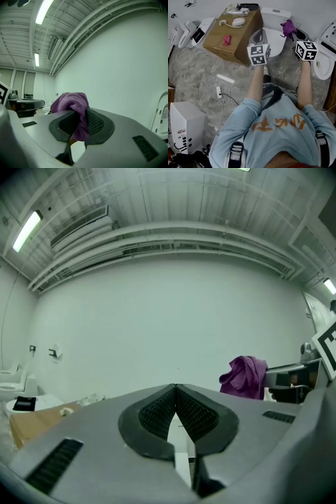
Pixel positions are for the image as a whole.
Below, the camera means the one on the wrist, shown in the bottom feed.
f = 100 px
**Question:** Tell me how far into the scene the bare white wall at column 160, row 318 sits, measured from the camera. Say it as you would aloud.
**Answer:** one hundred three centimetres

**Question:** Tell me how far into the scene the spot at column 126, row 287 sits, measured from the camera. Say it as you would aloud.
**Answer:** one hundred twenty centimetres

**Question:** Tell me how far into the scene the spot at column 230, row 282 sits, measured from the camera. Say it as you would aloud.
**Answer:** one hundred ten centimetres

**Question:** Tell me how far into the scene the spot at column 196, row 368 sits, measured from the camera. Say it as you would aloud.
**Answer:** eighty-six centimetres

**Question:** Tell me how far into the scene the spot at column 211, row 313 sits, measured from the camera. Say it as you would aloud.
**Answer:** one hundred centimetres

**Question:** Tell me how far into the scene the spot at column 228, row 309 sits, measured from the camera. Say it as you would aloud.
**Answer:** one hundred centimetres

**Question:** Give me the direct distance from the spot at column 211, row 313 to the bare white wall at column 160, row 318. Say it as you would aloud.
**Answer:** fifty-five centimetres

